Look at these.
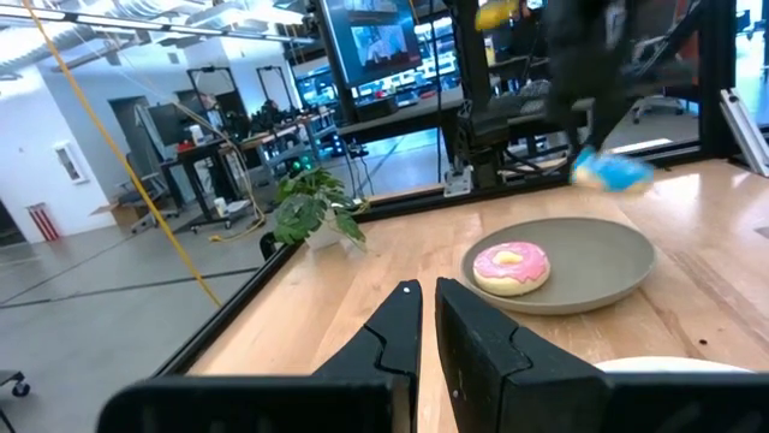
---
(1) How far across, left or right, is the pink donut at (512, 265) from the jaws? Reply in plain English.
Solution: The lateral move that lines the hand up with the pink donut at (512, 265) is 0.122 m to the right.
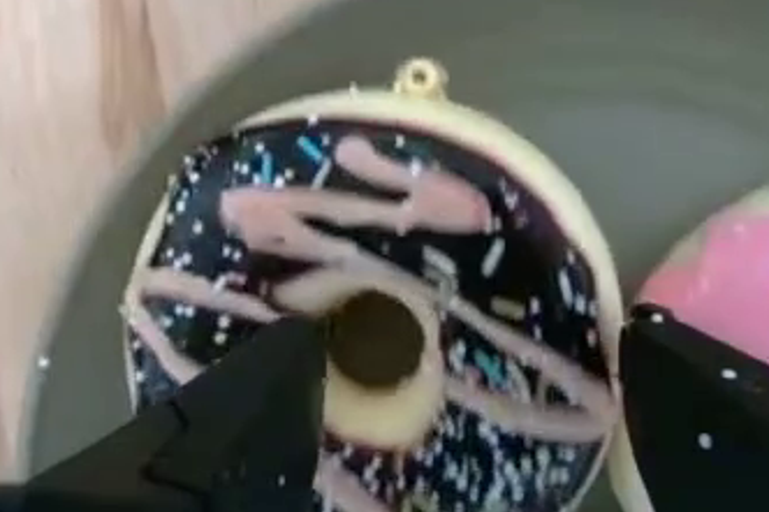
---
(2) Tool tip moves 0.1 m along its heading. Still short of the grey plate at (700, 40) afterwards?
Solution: no
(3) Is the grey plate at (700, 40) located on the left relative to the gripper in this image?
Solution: no
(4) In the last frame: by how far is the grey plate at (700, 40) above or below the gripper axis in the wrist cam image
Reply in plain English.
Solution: Relative to where the jaws point in the wrist view, the grey plate at (700, 40) is 0.036 m up.
